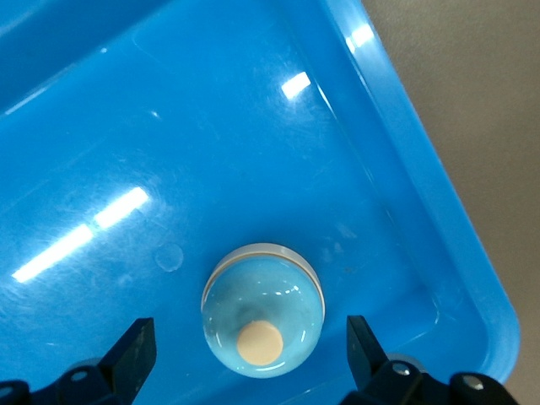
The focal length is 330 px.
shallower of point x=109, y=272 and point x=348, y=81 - point x=348, y=81
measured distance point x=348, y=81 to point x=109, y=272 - 0.159 m
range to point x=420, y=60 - 0.163 m
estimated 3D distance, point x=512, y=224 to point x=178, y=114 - 0.186 m
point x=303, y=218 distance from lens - 0.174 m
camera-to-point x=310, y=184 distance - 0.171 m
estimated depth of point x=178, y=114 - 0.166 m
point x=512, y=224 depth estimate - 0.174 m
